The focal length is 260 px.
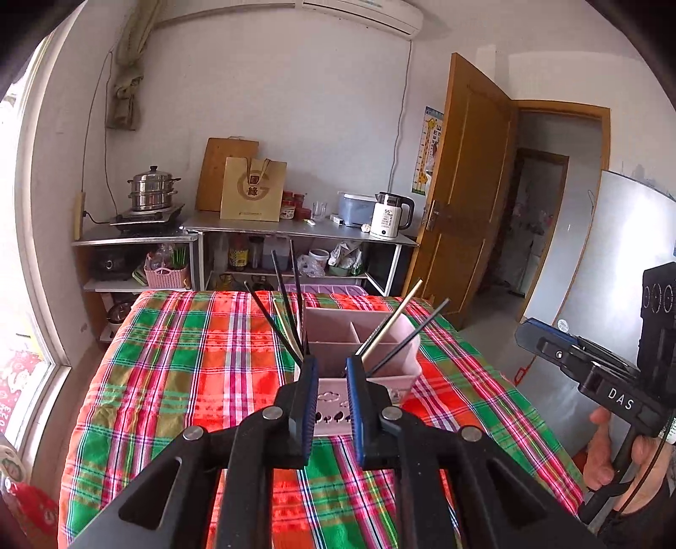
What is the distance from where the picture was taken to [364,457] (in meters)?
0.065

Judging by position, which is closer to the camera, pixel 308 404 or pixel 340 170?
pixel 308 404

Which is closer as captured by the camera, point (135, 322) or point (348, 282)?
point (135, 322)

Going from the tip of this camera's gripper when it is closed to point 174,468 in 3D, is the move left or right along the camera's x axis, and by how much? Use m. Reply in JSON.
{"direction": "left", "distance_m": 0.046}

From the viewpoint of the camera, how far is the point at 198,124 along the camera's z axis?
1.118 metres

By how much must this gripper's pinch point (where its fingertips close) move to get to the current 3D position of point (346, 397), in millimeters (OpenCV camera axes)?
(14, 83, 155)

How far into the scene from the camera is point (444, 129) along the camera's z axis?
3.658 feet

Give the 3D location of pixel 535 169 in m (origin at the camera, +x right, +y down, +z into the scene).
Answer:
(2.591, -1.628, 2.307)

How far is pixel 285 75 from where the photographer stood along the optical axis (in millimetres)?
1122

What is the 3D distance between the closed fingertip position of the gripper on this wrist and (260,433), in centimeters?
6.7

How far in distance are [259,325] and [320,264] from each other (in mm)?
1121

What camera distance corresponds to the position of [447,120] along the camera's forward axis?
108.2cm

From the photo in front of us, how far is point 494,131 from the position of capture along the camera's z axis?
3.988ft

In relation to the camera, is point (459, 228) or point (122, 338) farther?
point (459, 228)

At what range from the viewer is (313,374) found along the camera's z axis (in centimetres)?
11.0

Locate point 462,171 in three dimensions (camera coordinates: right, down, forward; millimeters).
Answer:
(752, -737, 1275)

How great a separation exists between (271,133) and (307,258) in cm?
81.2

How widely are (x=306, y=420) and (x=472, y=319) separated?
2634 mm

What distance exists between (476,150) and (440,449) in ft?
5.656

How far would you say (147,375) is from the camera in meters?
0.318

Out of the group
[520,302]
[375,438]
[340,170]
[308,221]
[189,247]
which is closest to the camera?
[375,438]

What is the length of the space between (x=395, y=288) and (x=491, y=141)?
1205mm

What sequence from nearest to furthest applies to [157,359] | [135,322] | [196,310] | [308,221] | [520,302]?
[157,359] < [135,322] < [196,310] < [308,221] < [520,302]

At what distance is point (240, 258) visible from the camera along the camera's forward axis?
144.1cm

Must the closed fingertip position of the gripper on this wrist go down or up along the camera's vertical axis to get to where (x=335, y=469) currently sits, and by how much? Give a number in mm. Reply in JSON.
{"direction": "down", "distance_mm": 176}

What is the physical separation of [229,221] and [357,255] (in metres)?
0.830

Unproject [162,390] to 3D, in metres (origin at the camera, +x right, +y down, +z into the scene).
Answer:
(-0.256, 0.139, 0.304)
